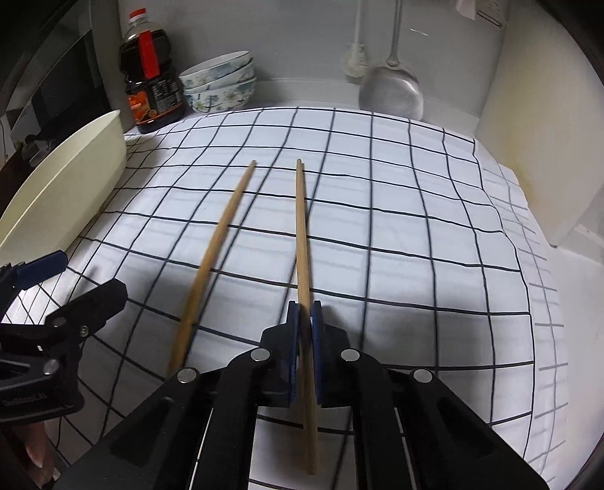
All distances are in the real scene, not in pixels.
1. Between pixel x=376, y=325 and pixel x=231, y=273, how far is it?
9 cm
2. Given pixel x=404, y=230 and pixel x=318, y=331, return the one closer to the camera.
Pixel x=318, y=331
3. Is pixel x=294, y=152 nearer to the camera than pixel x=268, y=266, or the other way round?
Pixel x=268, y=266
